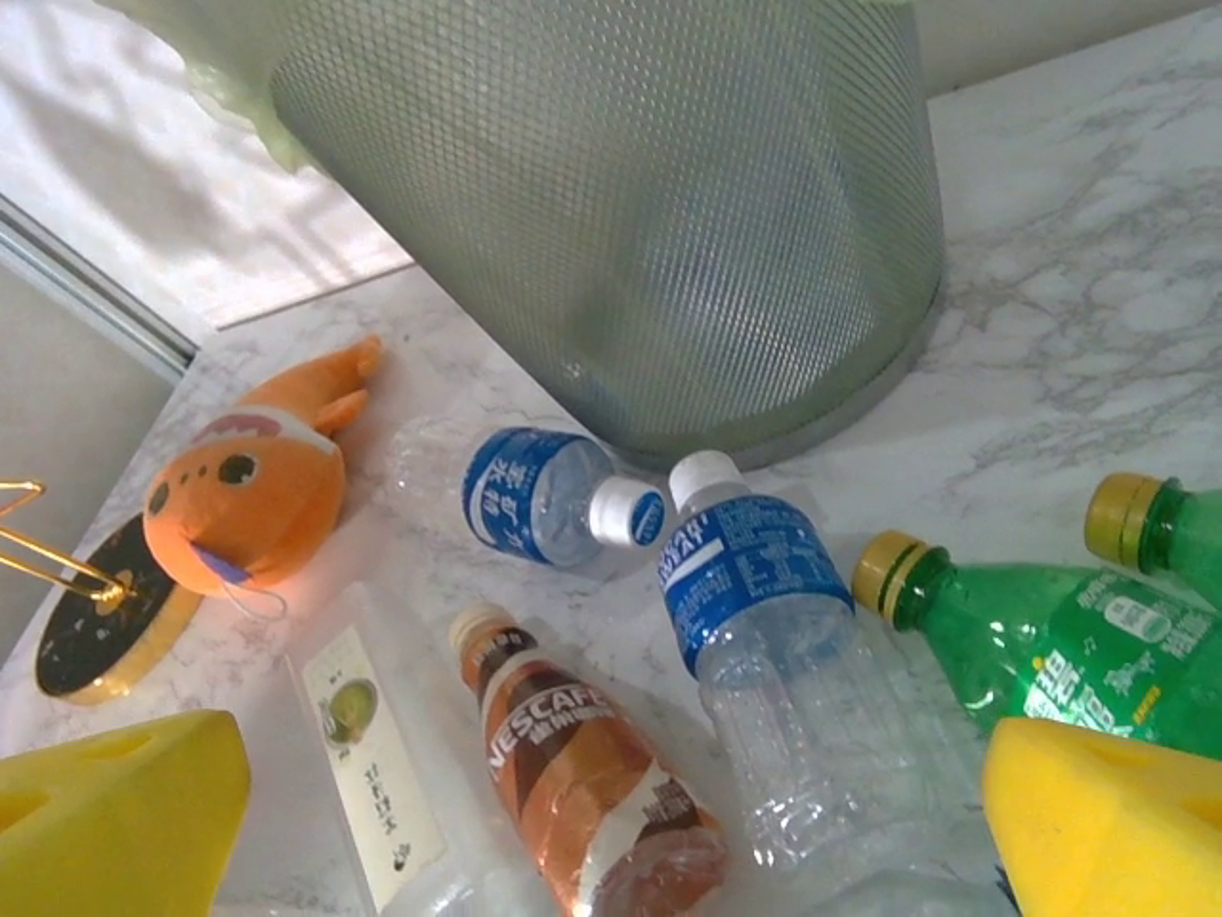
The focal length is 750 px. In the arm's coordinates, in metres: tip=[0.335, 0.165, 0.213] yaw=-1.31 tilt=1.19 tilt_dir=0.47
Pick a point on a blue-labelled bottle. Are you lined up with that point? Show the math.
Blue-labelled bottle: at (799, 702)
Where the gripper would land if lowered straight down: below the image
Offset right in the image ~ -0.010 m
Offset up in the image ~ 0.060 m
Image right, in the arm's axes = (cos(yaw), sin(yaw)) = (cos(-1.31), sin(-1.31)) = (0.258, -0.966)
Image up, in the arm's axes = (-sin(yaw), cos(yaw)) = (0.966, 0.258)
Move = offset right * image right + offset up * image up = -0.010 * (0.258, -0.966) + 0.060 * (0.966, 0.258) = (0.055, 0.025) m
Target = tip + move = (0.335, 0.165) + (0.055, 0.025) = (0.390, 0.190) m
Length of the move = sqrt(0.055**2 + 0.025**2) = 0.060 m
Lined up (within 0.02 m)? 0.060 >= 0.02, so no
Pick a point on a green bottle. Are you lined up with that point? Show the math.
Green bottle: at (1152, 526)
Where the gripper would land if lowered straight down: below the image
Offset right in the image ~ 0.102 m
Offset up in the image ~ 0.103 m
Image right, in the arm's axes = (cos(yaw), sin(yaw)) = (cos(-1.31), sin(-1.31)) = (0.258, -0.966)
Image up, in the arm's axes = (-sin(yaw), cos(yaw)) = (0.966, 0.258)
Move = offset right * image right + offset up * image up = 0.102 * (0.258, -0.966) + 0.103 * (0.966, 0.258) = (0.126, -0.072) m
Target = tip + move = (0.335, 0.165) + (0.126, -0.072) = (0.461, 0.093) m
Length of the move = sqrt(0.126**2 + (-0.072)**2) = 0.145 m
Lined up (within 0.02 m)? 0.145 >= 0.02, so no
